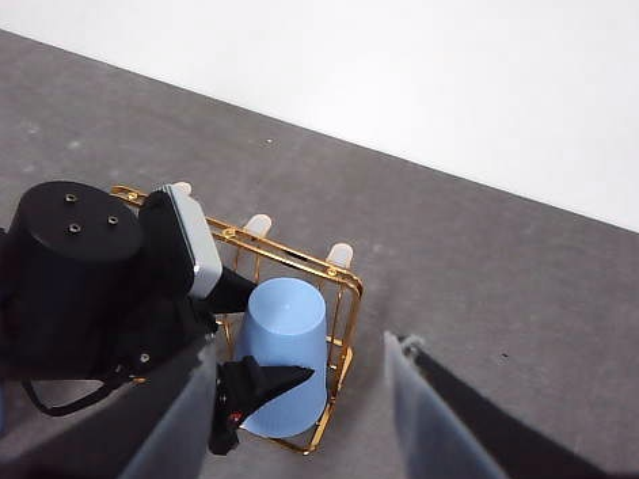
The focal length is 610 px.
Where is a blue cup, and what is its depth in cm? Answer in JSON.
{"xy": [282, 331], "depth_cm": 36.6}
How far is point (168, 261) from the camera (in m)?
0.34
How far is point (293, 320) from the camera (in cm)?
37.3
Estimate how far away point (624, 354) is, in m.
0.67
